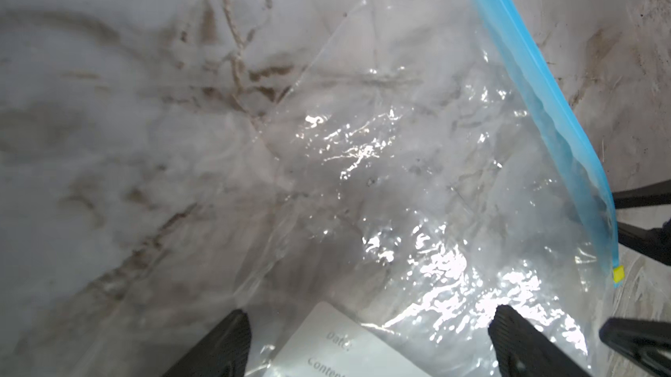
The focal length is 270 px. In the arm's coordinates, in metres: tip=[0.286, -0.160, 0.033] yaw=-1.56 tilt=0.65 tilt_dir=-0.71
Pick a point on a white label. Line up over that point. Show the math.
White label: at (365, 363)
Spot straight below the gripper: (341, 299)
Gap right in the image ≈ 0.012 m
Gap up in the image ≈ -0.030 m
Image right, in the arm's axes = (cos(yaw), sin(yaw)) = (cos(-1.56), sin(-1.56)) = (0.011, -1.000)
Image up, in the arm's axes = (-sin(yaw), cos(yaw)) = (1.000, 0.011)
Move = gap right × image right + gap up × image up = 0.012 × (0.011, -1.000) + (-0.030) × (1.000, 0.011) = (-0.030, -0.012) m
Target = tip + move = (0.286, -0.160) + (-0.030, -0.012) = (0.256, -0.172) m
Length of the move = √((-0.030)² + (-0.012)²) = 0.032 m
Lined up to begin with (within 0.02 m)? 0.032 ≥ 0.02, so no
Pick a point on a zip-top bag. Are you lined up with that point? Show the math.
Zip-top bag: at (385, 169)
Spot straight below the gripper: (341, 299)
Gap right in the image ≈ 0.022 m
Gap up in the image ≈ 0.052 m
Image right, in the arm's axes = (cos(yaw), sin(yaw)) = (cos(-1.56), sin(-1.56)) = (0.011, -1.000)
Image up, in the arm's axes = (-sin(yaw), cos(yaw)) = (1.000, 0.011)
Move = gap right × image right + gap up × image up = 0.022 × (0.011, -1.000) + 0.052 × (1.000, 0.011) = (0.052, -0.021) m
Target = tip + move = (0.286, -0.160) + (0.052, -0.021) = (0.338, -0.181) m
Length of the move = √(0.052² + (-0.021)²) = 0.056 m
Lined up (within 0.02 m)? 0.056 ≥ 0.02, so no
